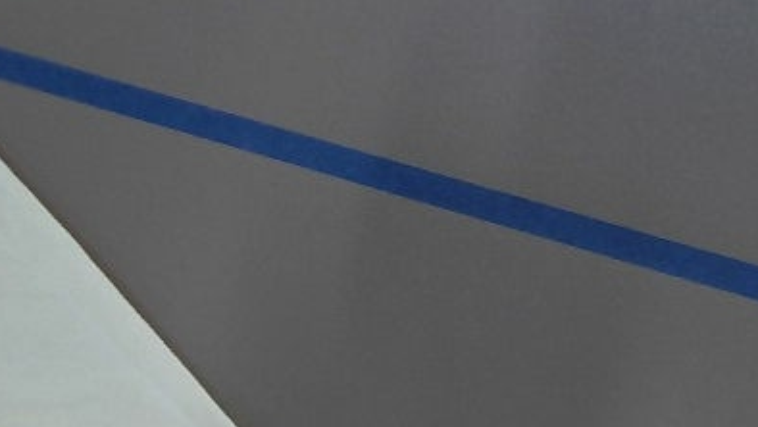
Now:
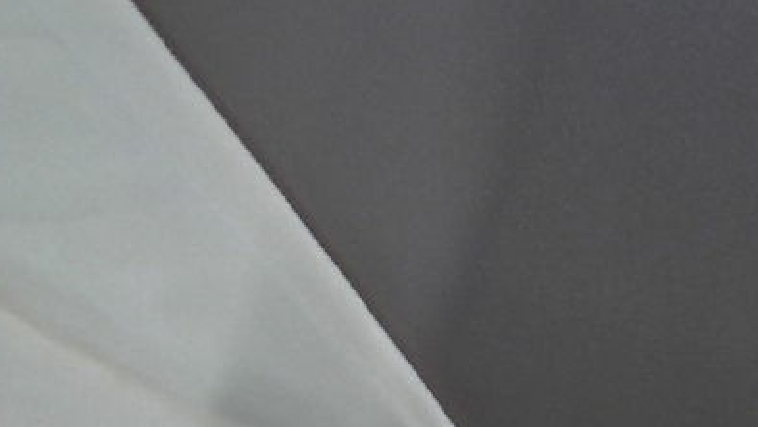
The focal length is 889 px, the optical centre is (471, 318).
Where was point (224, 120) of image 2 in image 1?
[163, 343]
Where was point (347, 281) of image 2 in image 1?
out of view
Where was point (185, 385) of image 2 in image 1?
out of view
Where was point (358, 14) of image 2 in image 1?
[238, 276]
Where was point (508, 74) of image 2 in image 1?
[328, 307]
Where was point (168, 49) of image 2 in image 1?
[127, 302]
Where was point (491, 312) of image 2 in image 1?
out of view
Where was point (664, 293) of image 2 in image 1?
out of view
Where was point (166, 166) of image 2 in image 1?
[131, 372]
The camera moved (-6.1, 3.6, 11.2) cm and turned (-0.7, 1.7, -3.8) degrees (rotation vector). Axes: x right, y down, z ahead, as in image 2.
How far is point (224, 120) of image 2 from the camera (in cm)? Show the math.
Same point in image 1: (163, 343)
Lens distortion: small
Corrected for the turn = (163, 343) rotated by (0.7, -1.7, 3.8) degrees = (133, 311)
Parallax in y = 311 - 120 = 191 px
Pixels from centre = 311 - 318 = -7 px
Depth = (focal length * move down - pixels from centre * move ahead) / parallax = (889 * 3.6 - (-7) * 11.2) / 191 = (3200.4 - (-78.4)) / 191 = 3278.8 / 191 = 17.2 cm
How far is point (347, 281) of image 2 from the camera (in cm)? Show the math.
Same point in image 1: out of view, so can't triangulate
Depth by eye ~ 17.2 cm
